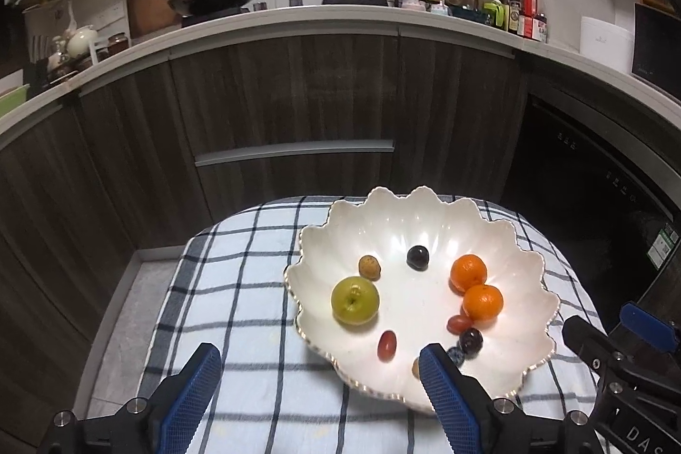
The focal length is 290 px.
Along the image's vertical axis, the white scalloped bowl seen at [382, 227] is displaced from the green round fruit seen at [356, 296] in this direction: up.
In image terms, the vertical direction the white scalloped bowl seen at [382, 227] must move to reach the small red tomato seen at [388, 343] is down.
